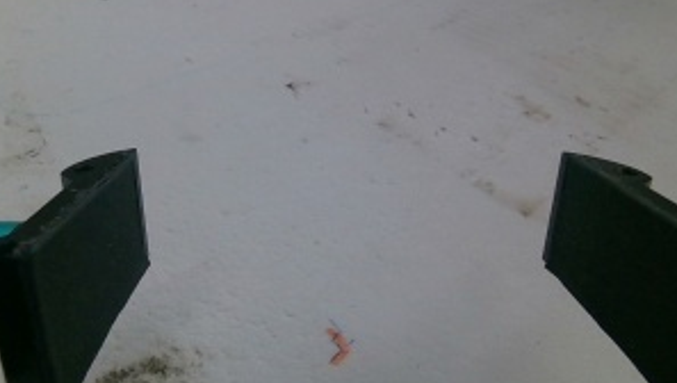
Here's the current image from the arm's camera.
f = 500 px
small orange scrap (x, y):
(338, 345)
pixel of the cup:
No cup in view.
